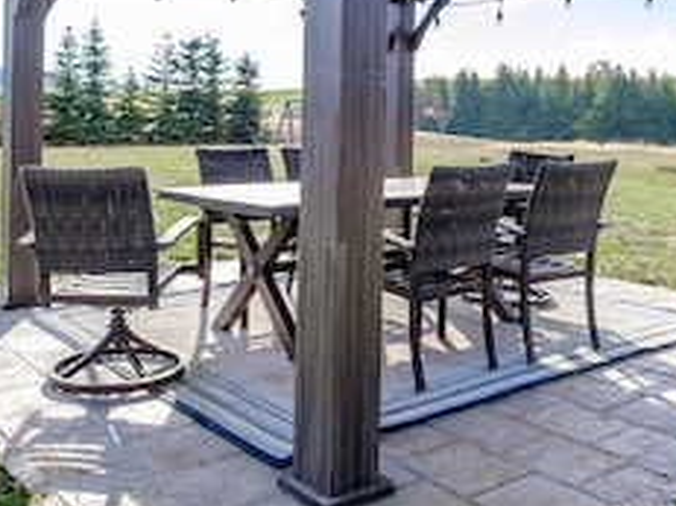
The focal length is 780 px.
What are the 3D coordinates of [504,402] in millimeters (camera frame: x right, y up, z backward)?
(787, -665, -3866)

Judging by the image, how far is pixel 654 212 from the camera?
1046 centimetres

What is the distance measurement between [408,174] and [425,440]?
14.9ft

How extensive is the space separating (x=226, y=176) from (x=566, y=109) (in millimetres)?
32168

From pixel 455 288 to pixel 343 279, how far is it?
143cm

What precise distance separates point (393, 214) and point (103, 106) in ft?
66.1

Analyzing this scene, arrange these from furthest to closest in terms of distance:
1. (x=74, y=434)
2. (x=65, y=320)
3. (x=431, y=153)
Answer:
(x=431, y=153), (x=65, y=320), (x=74, y=434)

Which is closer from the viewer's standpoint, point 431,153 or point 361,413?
point 361,413

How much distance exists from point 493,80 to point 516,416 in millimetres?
34336

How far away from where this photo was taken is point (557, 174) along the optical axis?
13.4ft

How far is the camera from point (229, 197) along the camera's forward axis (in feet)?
14.6

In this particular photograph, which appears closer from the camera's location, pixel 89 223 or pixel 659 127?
pixel 89 223

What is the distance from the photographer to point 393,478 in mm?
3089

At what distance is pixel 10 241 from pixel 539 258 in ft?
11.3

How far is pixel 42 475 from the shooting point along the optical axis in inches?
120

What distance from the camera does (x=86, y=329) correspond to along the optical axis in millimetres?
4845

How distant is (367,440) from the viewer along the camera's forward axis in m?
2.91

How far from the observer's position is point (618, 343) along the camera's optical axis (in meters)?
4.72

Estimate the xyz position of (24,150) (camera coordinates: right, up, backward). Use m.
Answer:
(-2.09, 0.71, -5.19)

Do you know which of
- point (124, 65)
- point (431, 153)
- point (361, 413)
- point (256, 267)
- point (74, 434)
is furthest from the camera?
point (124, 65)

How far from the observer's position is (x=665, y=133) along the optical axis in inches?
1340

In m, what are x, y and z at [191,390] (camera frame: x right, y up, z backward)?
(-0.70, -0.63, -3.96)
